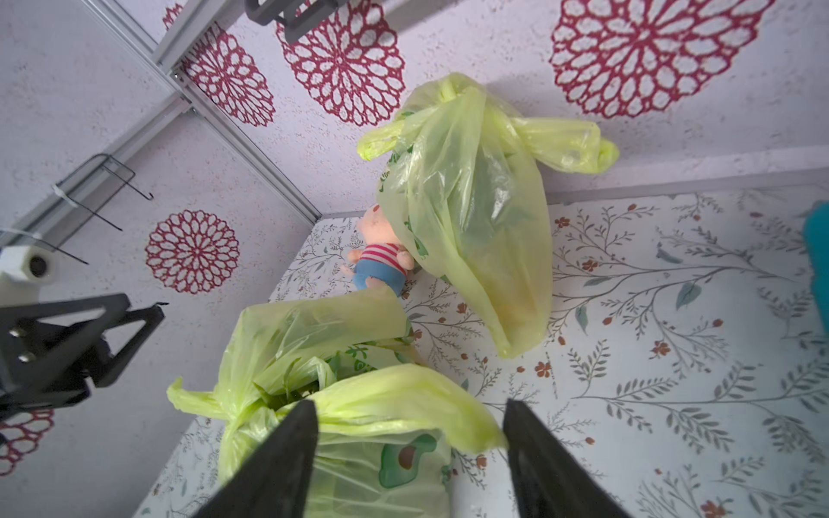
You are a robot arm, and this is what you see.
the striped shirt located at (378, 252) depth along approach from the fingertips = 35 centimetres
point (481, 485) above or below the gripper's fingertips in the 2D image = Below
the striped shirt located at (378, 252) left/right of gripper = Left
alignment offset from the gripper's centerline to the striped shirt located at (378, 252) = Left 5 centimetres; down 11 centimetres
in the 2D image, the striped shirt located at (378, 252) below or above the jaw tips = Above
